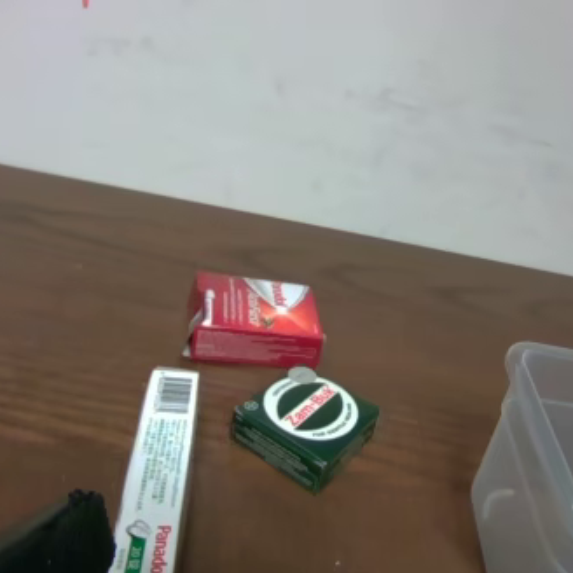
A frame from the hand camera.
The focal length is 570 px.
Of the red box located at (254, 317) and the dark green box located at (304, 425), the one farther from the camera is the red box.
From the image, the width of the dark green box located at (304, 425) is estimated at 2.5 inches.
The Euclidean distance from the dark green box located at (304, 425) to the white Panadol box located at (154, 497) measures 4.2 inches.
